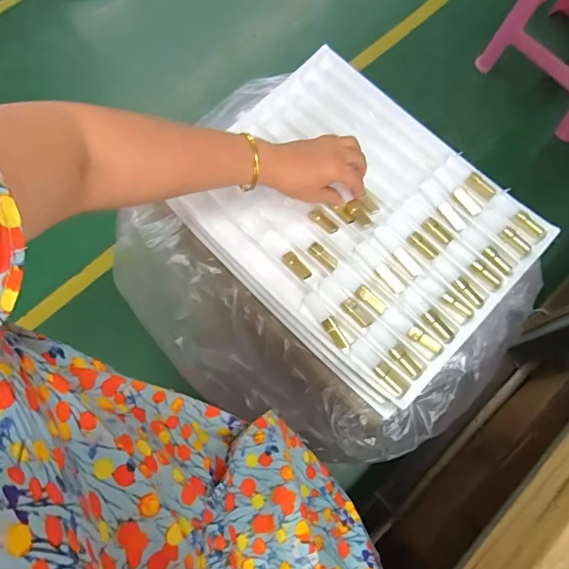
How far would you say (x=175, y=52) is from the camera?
1.55 m

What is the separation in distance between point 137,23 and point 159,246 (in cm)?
125.9

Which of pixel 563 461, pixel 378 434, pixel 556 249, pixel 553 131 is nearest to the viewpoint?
pixel 563 461

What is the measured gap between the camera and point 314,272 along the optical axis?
52.2cm

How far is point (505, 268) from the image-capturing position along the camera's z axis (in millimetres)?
525

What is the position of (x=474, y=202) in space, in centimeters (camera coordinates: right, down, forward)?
(24.2, -10.5, 55.2)

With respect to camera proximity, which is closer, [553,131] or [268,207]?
[268,207]

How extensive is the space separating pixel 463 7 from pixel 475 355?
1261 millimetres

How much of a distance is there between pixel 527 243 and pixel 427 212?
0.13 metres

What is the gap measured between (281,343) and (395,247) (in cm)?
19.0

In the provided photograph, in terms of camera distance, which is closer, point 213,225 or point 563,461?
point 563,461

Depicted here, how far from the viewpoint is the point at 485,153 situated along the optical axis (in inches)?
46.72

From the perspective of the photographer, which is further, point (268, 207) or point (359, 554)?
point (268, 207)

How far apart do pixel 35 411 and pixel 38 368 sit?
49 mm

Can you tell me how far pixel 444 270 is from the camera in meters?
0.52

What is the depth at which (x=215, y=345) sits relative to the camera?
0.61 metres

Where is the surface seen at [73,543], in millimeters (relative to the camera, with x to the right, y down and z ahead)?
(-88, 107, 180)

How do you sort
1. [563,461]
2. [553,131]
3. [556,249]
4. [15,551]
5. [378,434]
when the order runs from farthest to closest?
[553,131]
[556,249]
[378,434]
[563,461]
[15,551]

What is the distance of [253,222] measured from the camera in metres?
0.55

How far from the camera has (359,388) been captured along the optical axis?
499mm

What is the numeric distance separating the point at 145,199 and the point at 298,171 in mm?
167

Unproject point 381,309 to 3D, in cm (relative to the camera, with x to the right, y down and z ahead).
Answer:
(11.3, 3.0, 50.5)

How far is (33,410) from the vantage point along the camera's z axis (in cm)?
19.7
